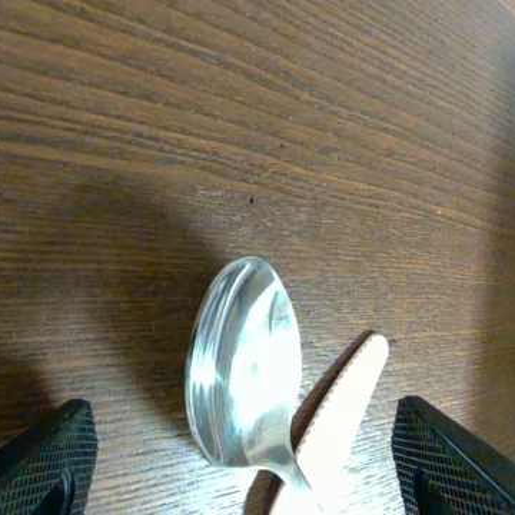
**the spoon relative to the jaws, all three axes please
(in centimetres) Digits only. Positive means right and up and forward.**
+0, +1, +1

